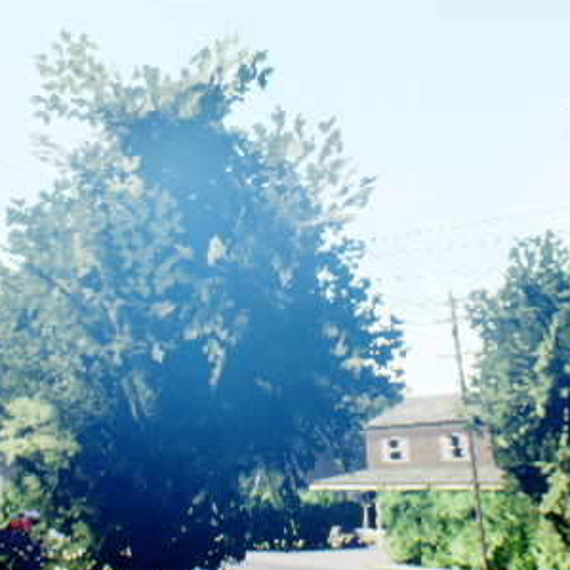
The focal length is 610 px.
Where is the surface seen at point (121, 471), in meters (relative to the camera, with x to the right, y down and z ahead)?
(-1.29, 1.40, 4.95)

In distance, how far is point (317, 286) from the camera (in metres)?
5.27

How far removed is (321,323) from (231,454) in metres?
1.38

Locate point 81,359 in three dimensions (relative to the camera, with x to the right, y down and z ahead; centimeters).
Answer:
(-177, 60, 533)

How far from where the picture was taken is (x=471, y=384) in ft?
37.4

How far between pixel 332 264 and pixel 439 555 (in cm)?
2882

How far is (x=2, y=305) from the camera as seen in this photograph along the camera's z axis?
4897 millimetres

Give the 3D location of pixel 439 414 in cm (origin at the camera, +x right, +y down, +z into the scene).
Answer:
(1089, 885, 4653)

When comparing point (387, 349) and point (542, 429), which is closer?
point (387, 349)

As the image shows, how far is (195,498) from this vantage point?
4459mm

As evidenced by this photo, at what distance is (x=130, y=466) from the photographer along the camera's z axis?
5067 millimetres

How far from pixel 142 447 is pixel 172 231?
1.81 metres

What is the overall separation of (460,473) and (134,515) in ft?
134

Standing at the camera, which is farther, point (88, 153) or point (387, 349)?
point (88, 153)

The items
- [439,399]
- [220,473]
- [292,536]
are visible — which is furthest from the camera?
[439,399]

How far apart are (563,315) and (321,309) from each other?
7.03 meters

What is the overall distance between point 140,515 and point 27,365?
1.73 m

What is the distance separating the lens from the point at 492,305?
12.2 m

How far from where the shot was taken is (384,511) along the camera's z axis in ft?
108

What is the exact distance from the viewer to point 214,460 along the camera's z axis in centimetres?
493

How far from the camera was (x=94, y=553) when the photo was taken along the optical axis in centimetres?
474

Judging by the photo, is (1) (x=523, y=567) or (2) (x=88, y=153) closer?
(2) (x=88, y=153)

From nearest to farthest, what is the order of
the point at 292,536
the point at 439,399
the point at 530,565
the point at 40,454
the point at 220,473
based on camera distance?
the point at 220,473
the point at 40,454
the point at 530,565
the point at 292,536
the point at 439,399
